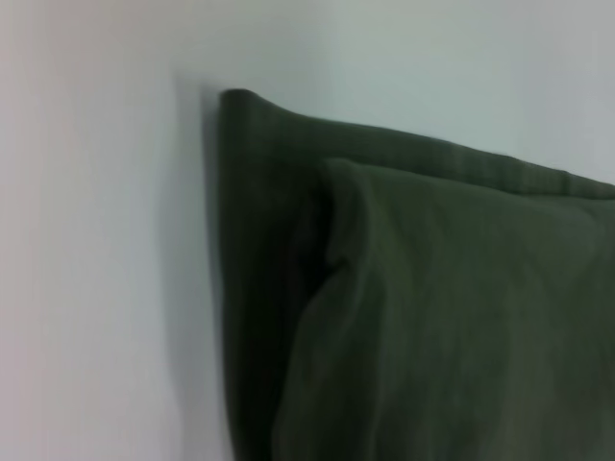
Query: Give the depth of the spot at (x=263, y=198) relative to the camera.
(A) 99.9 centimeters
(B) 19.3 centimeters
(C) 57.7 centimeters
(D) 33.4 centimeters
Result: (B) 19.3 centimeters
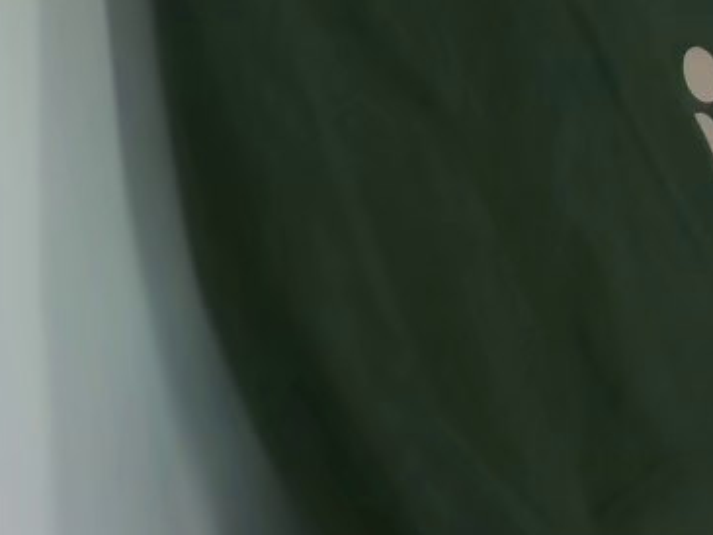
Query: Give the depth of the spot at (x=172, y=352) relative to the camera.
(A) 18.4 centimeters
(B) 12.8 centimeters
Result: (A) 18.4 centimeters
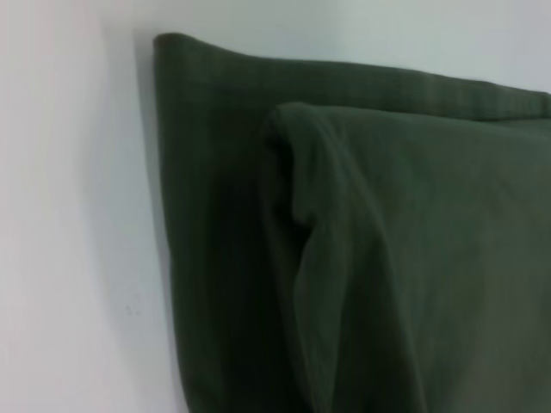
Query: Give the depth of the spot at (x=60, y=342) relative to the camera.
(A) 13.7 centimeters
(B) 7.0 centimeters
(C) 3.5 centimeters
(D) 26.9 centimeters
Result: (A) 13.7 centimeters
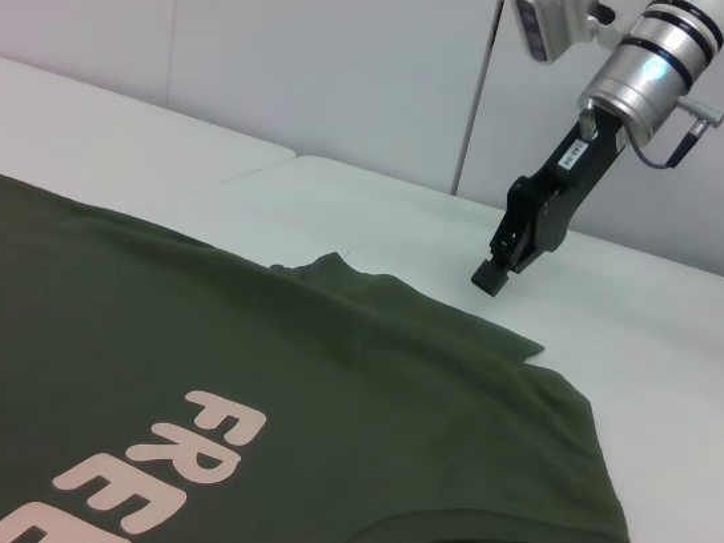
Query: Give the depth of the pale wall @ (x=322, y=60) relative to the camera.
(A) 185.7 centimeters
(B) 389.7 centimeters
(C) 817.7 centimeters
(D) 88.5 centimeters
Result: (D) 88.5 centimeters
